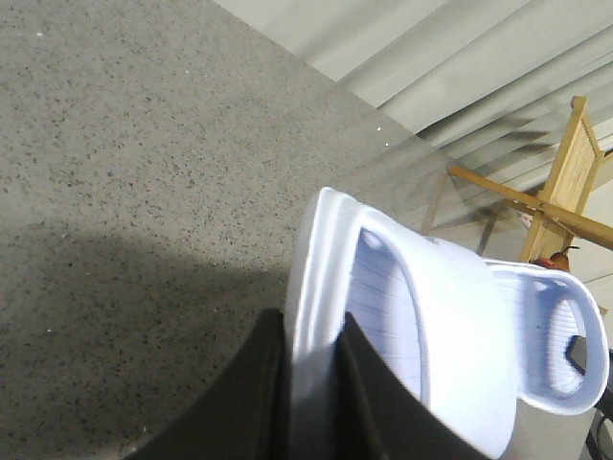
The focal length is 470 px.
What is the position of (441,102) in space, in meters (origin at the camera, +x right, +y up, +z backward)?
(0.228, 0.186, -0.809)

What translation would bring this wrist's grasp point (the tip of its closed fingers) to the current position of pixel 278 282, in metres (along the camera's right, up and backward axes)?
(-0.022, -0.023, -0.253)

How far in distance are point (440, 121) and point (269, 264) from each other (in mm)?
623

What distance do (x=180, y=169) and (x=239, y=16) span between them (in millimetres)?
240

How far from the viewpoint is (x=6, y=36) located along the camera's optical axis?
264mm

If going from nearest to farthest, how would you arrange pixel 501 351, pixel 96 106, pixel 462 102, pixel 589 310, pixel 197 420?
pixel 197 420 → pixel 501 351 → pixel 96 106 → pixel 589 310 → pixel 462 102

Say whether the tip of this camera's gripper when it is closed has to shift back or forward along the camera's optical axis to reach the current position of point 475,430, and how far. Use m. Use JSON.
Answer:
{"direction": "forward", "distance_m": 0.025}

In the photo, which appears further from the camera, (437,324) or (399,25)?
(399,25)

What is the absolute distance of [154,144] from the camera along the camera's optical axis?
1.055 ft

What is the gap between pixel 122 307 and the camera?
252mm

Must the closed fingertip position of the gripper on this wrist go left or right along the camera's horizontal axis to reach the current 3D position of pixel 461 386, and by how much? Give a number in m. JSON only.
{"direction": "right", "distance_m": 0.044}

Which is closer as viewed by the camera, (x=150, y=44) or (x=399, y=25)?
(x=150, y=44)

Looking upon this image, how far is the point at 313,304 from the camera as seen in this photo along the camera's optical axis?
0.099 metres

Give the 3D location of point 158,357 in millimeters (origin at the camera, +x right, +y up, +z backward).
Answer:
(-80, -79, -257)

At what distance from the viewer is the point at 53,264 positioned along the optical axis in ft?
0.761

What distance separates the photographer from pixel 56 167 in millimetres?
256

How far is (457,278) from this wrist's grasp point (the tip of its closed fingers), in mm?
60

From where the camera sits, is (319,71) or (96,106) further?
(319,71)

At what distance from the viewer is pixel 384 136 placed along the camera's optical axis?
2.401ft

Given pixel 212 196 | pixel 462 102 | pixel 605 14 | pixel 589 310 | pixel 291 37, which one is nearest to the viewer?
pixel 212 196

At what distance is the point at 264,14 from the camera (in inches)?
20.02

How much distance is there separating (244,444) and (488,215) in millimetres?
1135

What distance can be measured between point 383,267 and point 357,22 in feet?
1.560

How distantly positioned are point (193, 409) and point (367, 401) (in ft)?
0.088

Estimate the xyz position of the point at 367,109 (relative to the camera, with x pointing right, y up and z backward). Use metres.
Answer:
(0.092, 0.154, -0.719)

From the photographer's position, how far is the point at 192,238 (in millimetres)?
314

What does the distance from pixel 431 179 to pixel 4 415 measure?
75.1cm
